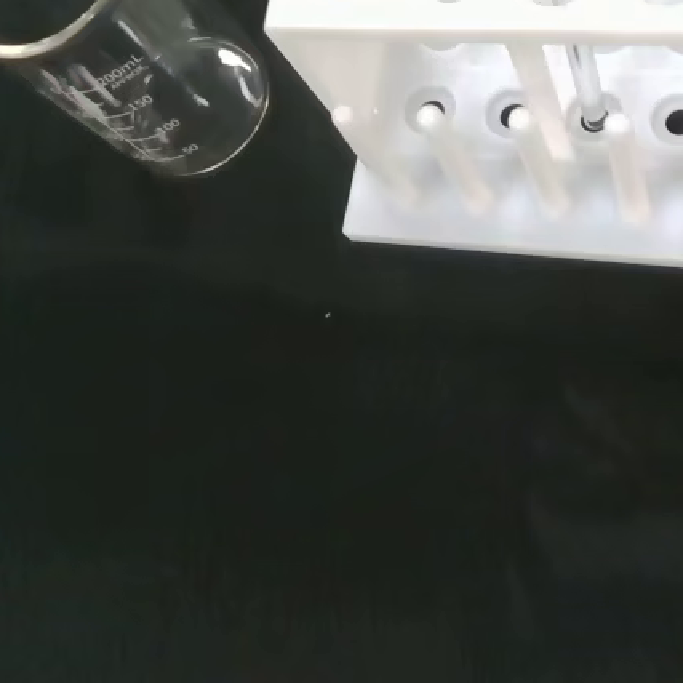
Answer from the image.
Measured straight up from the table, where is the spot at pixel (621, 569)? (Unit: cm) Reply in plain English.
Relative to the table, the height of the spot at pixel (621, 569) is 0 centimetres.
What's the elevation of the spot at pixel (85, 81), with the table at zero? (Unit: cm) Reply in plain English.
Measured up from the table, the spot at pixel (85, 81) is at 7 centimetres.
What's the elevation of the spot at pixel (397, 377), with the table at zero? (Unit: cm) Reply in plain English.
Measured up from the table, the spot at pixel (397, 377) is at 0 centimetres.
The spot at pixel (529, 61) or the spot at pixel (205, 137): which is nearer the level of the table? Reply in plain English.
The one that's lower is the spot at pixel (205, 137).
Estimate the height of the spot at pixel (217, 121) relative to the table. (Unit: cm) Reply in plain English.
The spot at pixel (217, 121) is 2 centimetres above the table.
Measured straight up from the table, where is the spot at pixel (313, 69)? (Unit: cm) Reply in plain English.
Relative to the table, the height of the spot at pixel (313, 69) is 7 centimetres.
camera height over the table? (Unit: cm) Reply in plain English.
The camera is 31 centimetres above the table.
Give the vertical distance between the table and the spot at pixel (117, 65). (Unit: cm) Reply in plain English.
Relative to the table, the height of the spot at pixel (117, 65) is 7 centimetres.
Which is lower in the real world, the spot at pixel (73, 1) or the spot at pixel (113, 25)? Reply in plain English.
Of the spot at pixel (73, 1) and the spot at pixel (113, 25), the spot at pixel (73, 1) is lower.
